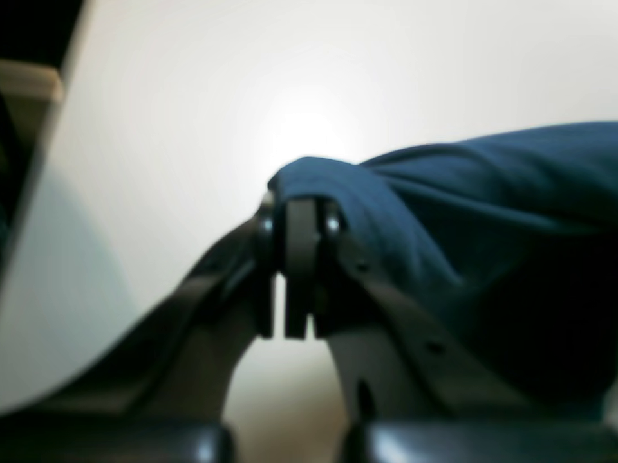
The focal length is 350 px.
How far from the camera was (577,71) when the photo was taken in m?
0.362

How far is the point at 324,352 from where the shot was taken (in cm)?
26.3

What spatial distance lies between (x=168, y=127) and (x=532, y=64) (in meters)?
0.357

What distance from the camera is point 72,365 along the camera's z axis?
245mm

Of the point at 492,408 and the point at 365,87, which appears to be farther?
the point at 365,87

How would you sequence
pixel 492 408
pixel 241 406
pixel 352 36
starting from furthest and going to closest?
1. pixel 352 36
2. pixel 241 406
3. pixel 492 408

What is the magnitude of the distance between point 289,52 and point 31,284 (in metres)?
0.301

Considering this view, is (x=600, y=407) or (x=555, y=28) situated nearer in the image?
(x=600, y=407)

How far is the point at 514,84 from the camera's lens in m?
0.350

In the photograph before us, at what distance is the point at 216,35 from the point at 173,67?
5.4cm

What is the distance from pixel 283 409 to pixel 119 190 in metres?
0.218

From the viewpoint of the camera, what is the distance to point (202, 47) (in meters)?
0.329

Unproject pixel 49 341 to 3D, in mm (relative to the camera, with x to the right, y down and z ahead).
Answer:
(-194, 82, 248)

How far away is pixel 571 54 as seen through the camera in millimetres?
369

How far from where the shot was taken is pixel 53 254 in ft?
0.873

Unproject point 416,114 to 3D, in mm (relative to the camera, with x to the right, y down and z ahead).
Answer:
(99, -108, 329)

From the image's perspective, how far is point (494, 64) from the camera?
355mm

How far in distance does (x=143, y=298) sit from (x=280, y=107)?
0.201m

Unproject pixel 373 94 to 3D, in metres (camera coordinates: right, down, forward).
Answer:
(0.059, -0.128, 0.331)

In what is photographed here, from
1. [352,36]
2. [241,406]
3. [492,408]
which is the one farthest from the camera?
[352,36]

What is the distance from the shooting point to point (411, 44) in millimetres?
354

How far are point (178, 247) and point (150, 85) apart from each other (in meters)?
0.158

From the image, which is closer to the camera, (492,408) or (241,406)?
(492,408)
